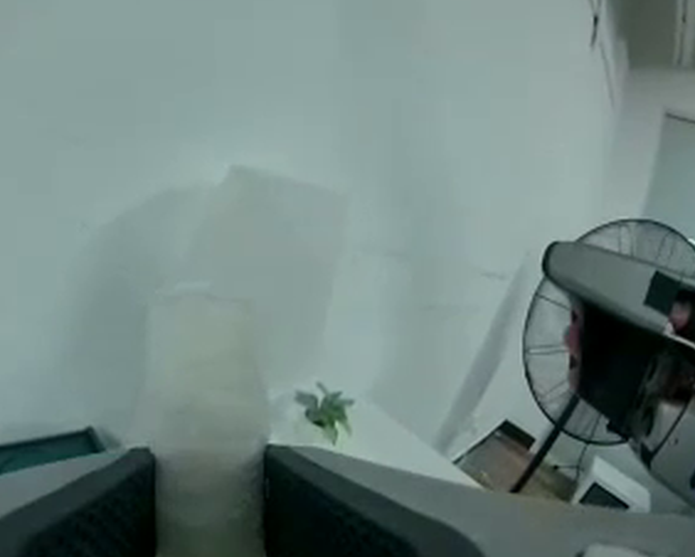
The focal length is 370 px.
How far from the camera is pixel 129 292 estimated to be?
1.118 feet

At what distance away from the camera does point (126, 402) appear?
0.38 meters

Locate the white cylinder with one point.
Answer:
[210,464]

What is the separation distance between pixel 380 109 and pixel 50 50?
0.44 meters

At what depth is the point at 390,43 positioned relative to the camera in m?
0.50

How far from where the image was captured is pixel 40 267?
265mm

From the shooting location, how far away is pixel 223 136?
364 mm

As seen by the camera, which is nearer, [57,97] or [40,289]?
[57,97]

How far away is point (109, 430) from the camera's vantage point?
0.37 meters

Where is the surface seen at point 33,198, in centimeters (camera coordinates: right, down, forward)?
(-26.9, -7.1, 24.1)

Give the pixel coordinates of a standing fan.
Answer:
[550, 351]

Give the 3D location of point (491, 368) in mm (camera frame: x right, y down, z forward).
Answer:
(530, 322, 1396)

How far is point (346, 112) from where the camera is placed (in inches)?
19.10

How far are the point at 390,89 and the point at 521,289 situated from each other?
39.86 inches

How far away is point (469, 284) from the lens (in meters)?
0.98

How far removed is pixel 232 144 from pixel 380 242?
337 mm

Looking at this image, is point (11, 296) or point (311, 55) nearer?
point (11, 296)

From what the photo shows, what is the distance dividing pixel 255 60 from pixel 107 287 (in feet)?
0.96
